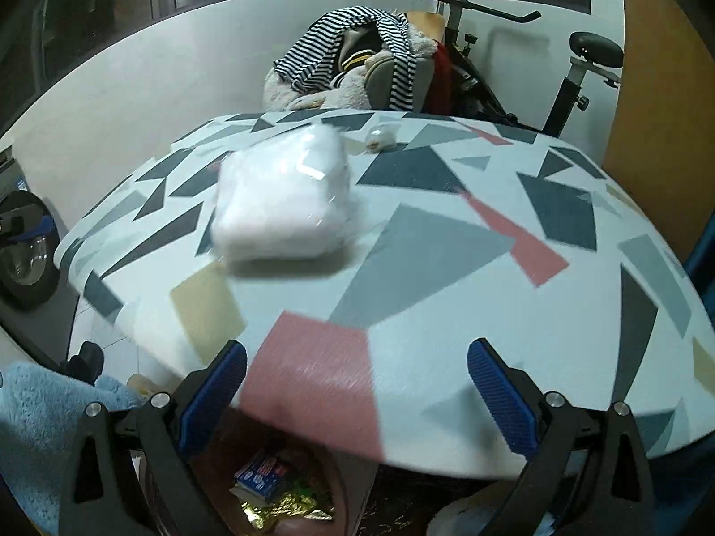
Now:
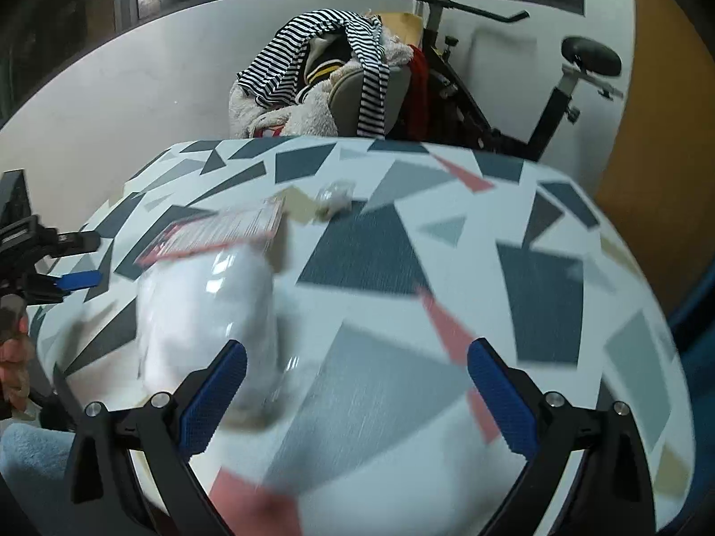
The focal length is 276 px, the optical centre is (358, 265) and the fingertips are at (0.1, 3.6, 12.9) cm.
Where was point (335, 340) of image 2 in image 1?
[394, 214]
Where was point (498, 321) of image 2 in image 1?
[526, 213]
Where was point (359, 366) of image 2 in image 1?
[417, 228]
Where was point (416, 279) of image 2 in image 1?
[455, 185]
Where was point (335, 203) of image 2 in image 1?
[383, 140]
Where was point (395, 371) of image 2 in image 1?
[447, 232]
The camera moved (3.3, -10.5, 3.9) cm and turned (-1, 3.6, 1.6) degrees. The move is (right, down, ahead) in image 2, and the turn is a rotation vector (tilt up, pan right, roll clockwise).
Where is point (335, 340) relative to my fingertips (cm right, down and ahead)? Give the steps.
Same point in image 1: (394, 214)
Lens distortion: small
Corrected for the turn = (394, 214) rotated by (1, -3.6, -1.6) degrees = (375, 209)
Parallax in y = 209 - 340 = -131 px
Pixels from centre = 209 - 265 = -56 px
Depth = (focal length × move down - pixels from centre × move ahead) / parallax = (276 × (-10.5) - (-56) × 3.9) / (-131) = (-2898 - (-218.4)) / (-131) = -2679.6 / (-131) = 20.5 cm
Right of the camera ≈ -1.8 cm
Down from the camera ≈ 5.7 cm
Offset = (right, down, depth) - fingertips = (-1.8, 5.7, 20.5) - (0.1, 3.6, 12.9) = (-1.9, 2.1, 7.6) cm
Between the fingers? no
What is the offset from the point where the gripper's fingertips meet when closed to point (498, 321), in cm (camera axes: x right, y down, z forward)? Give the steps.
Same point in image 1: (526, 213)
Lens distortion: too large to triangulate
Estimated depth ≈ 20.1 cm
Right of the camera ≈ 11.4 cm
Down from the camera ≈ 4.5 cm
Offset = (right, down, depth) - fingertips = (11.4, 4.5, 20.1) - (0.1, 3.6, 12.9) = (11.3, 0.9, 7.2) cm
Between the fingers? no
